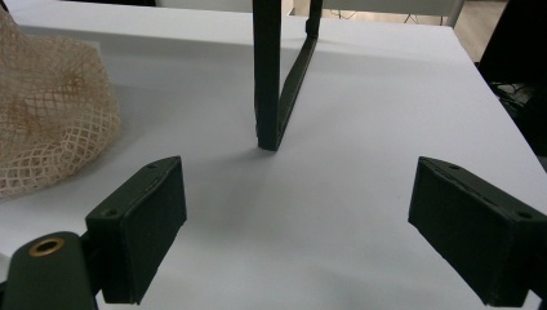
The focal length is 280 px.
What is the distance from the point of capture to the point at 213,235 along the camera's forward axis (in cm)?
14.1

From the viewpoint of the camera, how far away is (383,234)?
0.141 m

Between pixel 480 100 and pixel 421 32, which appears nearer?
pixel 480 100

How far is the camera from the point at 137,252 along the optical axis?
0.066 meters

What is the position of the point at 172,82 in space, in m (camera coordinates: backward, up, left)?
(-0.253, 0.066, 0.091)

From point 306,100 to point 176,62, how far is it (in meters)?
0.142

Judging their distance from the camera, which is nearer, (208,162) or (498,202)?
(498,202)

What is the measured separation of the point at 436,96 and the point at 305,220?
0.169m

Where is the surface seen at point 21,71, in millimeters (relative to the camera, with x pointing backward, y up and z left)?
(-150, 45, 136)

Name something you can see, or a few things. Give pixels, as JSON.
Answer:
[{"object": "mesh bag", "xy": [45, 109]}]

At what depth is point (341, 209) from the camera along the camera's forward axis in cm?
15.2

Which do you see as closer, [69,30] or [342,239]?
[342,239]

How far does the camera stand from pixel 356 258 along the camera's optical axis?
0.433 feet

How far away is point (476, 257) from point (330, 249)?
7.2 cm

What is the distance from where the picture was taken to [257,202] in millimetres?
156

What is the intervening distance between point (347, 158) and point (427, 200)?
0.316 ft

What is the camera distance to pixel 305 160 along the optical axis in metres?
0.179

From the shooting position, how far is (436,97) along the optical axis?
23.2 centimetres
